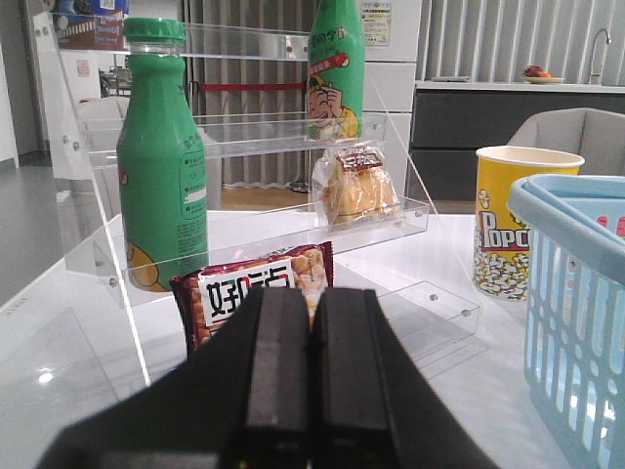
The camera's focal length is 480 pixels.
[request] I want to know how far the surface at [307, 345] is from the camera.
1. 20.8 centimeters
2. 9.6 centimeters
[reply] 2
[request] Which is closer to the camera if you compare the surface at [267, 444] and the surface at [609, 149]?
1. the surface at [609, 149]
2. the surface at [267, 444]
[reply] 2
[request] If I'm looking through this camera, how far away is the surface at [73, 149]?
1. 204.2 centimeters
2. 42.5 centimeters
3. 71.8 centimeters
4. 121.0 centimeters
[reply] 2
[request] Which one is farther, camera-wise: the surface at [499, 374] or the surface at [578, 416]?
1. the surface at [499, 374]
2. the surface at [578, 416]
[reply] 1
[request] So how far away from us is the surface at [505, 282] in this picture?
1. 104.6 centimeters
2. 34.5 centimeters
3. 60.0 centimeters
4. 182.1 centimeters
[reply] 3
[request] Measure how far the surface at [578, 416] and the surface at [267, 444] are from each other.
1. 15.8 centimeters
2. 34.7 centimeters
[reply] 2
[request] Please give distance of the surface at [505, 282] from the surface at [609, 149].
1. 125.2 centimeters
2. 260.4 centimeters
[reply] 1
